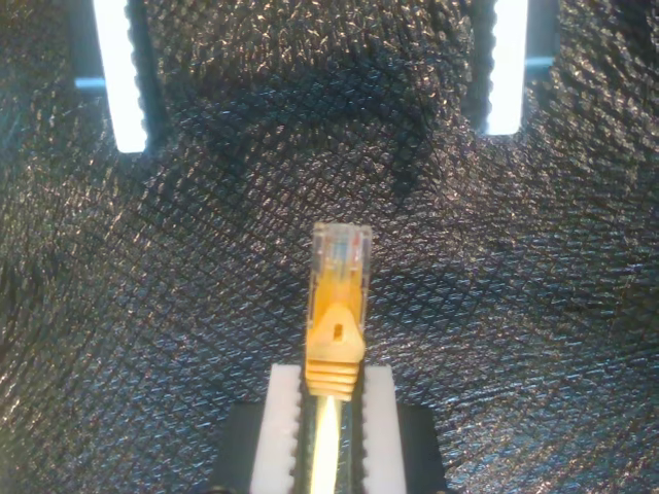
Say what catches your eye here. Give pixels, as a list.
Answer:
- clear plug (341,252)

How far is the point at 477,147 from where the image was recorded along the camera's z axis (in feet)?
1.29

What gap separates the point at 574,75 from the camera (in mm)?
397

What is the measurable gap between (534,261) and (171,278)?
0.22m

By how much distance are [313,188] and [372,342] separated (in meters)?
0.10

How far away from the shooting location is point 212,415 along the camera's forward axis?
0.38 metres

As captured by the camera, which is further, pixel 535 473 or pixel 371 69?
pixel 371 69

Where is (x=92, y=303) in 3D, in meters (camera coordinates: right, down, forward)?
(-0.154, 0.037, 0.398)

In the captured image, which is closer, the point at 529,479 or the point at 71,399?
the point at 529,479

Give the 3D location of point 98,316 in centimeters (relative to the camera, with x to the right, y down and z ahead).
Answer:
(-15.0, 4.5, 39.6)

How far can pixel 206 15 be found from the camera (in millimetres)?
421

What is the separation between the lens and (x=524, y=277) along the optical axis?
379mm

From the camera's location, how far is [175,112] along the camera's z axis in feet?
1.35

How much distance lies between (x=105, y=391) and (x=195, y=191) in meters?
0.14

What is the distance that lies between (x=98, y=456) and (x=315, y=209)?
0.20 metres

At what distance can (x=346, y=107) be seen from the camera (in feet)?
1.33

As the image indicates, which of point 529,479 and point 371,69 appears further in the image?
point 371,69

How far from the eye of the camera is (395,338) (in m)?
0.38
